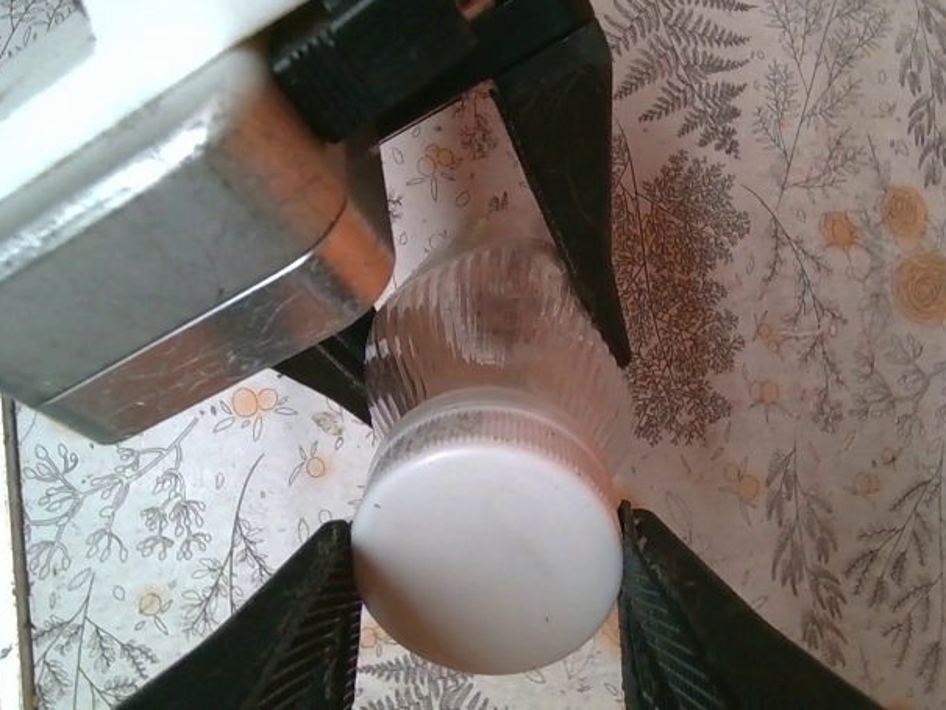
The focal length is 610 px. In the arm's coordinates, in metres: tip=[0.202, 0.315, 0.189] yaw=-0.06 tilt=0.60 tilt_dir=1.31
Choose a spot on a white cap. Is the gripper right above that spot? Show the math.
White cap: pixel (487, 534)
Going straight down, the gripper lands at: (483, 544)
Offset right in the image ≈ -0.001 m
Offset up in the image ≈ 0.004 m
Image right, in the arm's axes = (cos(yaw), sin(yaw)) = (cos(-0.06), sin(-0.06)) = (0.998, -0.060)
Image up, in the arm's axes = (-sin(yaw), cos(yaw)) = (0.060, 0.998)
Move = offset right × image right + offset up × image up = -0.001 × (0.998, -0.060) + 0.004 × (0.060, 0.998) = (-0.001, 0.004) m
Goal = tip + move = (0.202, 0.315) + (-0.001, 0.004) = (0.201, 0.319) m
Length of the move = √((-0.001)² + 0.004²) = 0.004 m
Lined up (within 0.02 m)? 0.004 < 0.02, so yes
